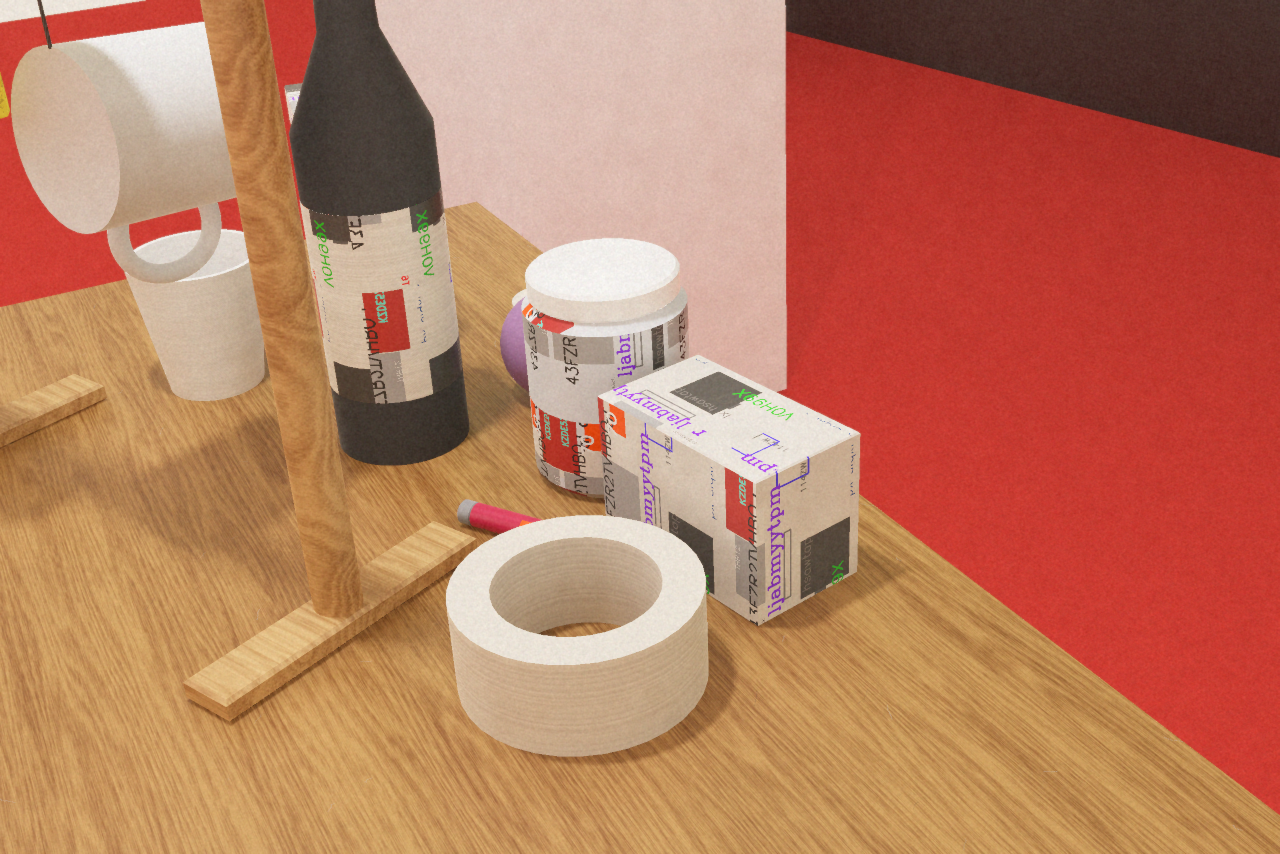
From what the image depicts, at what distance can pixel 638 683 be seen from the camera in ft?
2.065

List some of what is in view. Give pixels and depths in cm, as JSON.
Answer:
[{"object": "box", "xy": [735, 482], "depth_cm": 68.7}]

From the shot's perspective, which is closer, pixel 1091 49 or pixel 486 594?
pixel 486 594

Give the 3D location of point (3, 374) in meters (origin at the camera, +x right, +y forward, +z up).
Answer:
(-0.414, 0.993, 0.034)

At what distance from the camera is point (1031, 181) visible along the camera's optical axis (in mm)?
3099

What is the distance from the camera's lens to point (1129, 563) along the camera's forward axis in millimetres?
1902

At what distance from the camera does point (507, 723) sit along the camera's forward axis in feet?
2.106

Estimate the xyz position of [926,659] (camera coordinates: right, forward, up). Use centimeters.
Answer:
(12.9, 68.5, -10.4)

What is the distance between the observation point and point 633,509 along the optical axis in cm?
76.5

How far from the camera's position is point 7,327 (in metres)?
1.059

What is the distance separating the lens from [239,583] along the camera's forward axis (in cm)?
76.6

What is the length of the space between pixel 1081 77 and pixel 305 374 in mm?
3146

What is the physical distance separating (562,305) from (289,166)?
186mm

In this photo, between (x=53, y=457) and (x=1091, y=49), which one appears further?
(x=1091, y=49)

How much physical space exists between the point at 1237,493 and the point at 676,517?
151.2cm

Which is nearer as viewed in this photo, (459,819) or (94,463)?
(459,819)

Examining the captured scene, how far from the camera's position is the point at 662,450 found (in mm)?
725

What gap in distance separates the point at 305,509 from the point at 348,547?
3.0 centimetres
